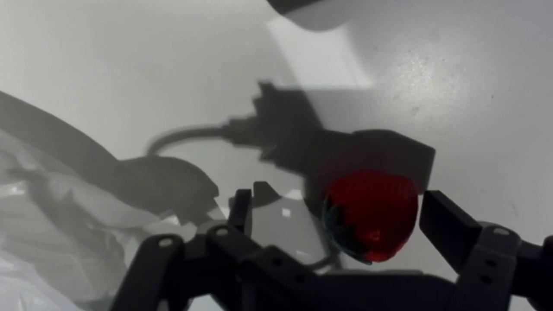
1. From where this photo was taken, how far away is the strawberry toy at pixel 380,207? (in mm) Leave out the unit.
144
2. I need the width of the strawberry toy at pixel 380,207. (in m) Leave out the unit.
0.04
